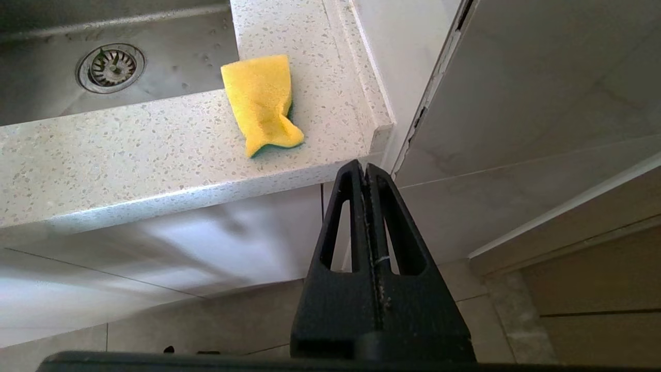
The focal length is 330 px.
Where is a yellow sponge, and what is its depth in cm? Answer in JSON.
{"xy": [263, 98], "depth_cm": 27.5}
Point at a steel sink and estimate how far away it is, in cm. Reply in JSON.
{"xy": [42, 88], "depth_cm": 58.6}
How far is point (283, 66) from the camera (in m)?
0.286
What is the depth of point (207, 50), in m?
0.620
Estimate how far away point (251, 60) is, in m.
0.287
